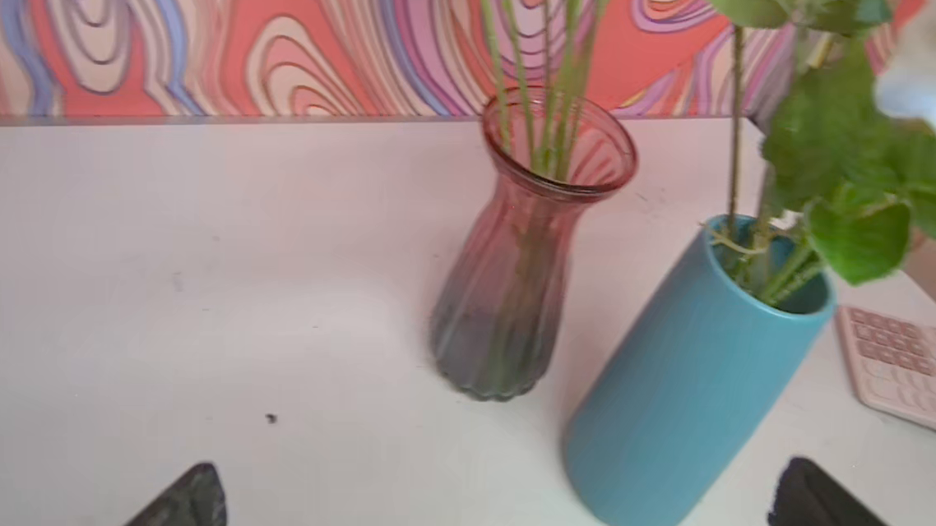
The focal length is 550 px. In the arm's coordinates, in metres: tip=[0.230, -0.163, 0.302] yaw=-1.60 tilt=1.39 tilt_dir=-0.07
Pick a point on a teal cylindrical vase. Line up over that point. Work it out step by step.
Teal cylindrical vase: pixel (691, 382)
Spot straight below the gripper: below the picture
Error right in the picture ≈ 0.144 m
Error up in the picture ≈ 0.131 m
Picture right, in the arm's axes = (cos(yaw), sin(yaw)) = (cos(-1.60), sin(-1.60)) = (-0.029, -1.000)
Picture up, in the arm's axes = (-sin(yaw), cos(yaw)) = (1.000, -0.029)
Move = error right × picture right + error up × picture up = 0.144 × (-0.029, -1.000) + 0.131 × (1.000, -0.029) = (0.127, -0.148) m
New position = tip + move = (0.230, -0.163) + (0.127, -0.148) = (0.357, -0.311) m
Distance to move = √(0.127² + (-0.148)²) = 0.195 m
Lined up to begin with (within 0.02 m)? 0.195 ≥ 0.02, so no
